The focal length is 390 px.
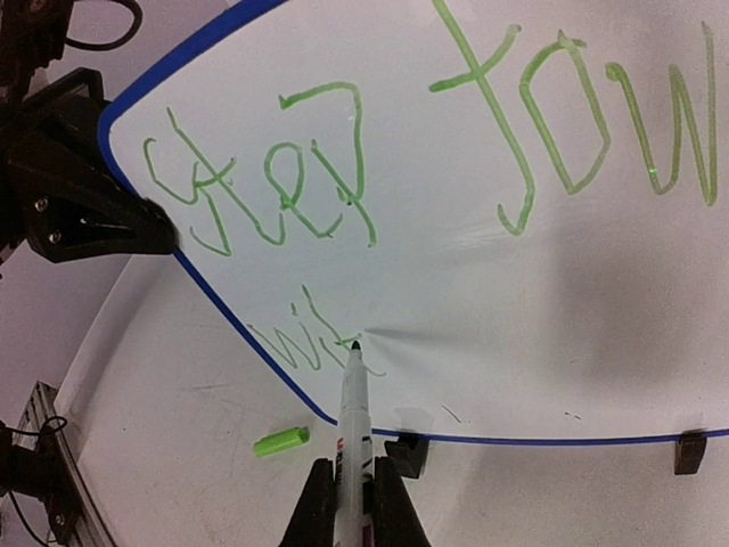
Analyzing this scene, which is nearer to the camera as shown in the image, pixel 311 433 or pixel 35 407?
pixel 311 433

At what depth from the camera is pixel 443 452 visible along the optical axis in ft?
0.699

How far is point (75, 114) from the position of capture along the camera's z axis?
0.128m

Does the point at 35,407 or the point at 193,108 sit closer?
the point at 193,108

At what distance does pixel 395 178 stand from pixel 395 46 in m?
0.034

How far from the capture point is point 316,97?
8.8cm

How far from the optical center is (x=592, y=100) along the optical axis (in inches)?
2.65

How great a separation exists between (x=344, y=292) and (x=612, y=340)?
0.095 meters

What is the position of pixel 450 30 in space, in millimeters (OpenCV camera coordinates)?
(19, -50, 68)

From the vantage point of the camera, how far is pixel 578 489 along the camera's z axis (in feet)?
0.543

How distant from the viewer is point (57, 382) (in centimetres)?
51.7

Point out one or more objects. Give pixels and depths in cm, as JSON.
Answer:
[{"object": "white marker", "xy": [354, 422], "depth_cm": 10.6}, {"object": "green marker cap", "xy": [280, 441], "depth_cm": 25.8}]

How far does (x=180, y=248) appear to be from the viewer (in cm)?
15.1

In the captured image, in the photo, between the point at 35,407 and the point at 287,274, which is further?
the point at 35,407

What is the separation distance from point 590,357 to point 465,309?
0.051 metres

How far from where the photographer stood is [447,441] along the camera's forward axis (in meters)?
0.201

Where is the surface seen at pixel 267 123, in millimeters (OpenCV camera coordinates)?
(-24, -40, 98)

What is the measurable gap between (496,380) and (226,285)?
0.117 metres
